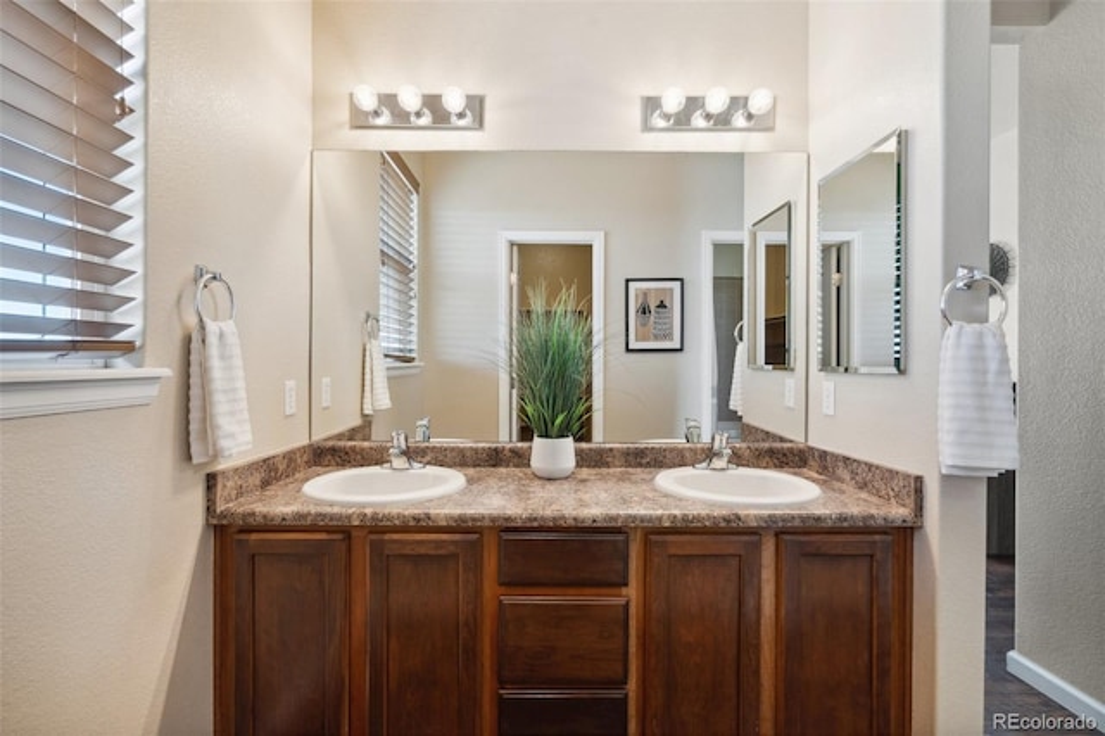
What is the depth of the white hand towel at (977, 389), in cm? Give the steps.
Opposite edges: (978, 323), (977, 476)
True size ≈ 36.3 cm
Apparent size = √((978 − 977)² + (476 − 323)²) = 153 px
Focal length ≈ 540 px
Distance = focal length × true size / apparent size = 540 × 36.3 / 153 = 128.1 cm
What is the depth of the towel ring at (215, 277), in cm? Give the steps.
Opposite edges: (201, 266), (201, 320)
True size ≈ 13.9 cm
Apparent size = 320 − 266 = 54 px
Distance = focal length × true size / apparent size = 540 × 13.9 / 54 = 139.0 cm
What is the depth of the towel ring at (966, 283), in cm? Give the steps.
Opposite edges: (939, 299), (1008, 299)
True size ≈ 17.0 cm
Apparent size = 1008 − 939 = 69 px
Distance = focal length × true size / apparent size = 540 × 17.0 / 69 = 133.0 cm
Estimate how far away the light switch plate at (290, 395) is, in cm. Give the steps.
Opposite edges: (290, 379), (290, 416)
True size ≈ 12.5 cm
Apparent size = 416 − 379 = 37 px
Distance = focal length × true size / apparent size = 540 × 12.5 / 37 = 182.4 cm
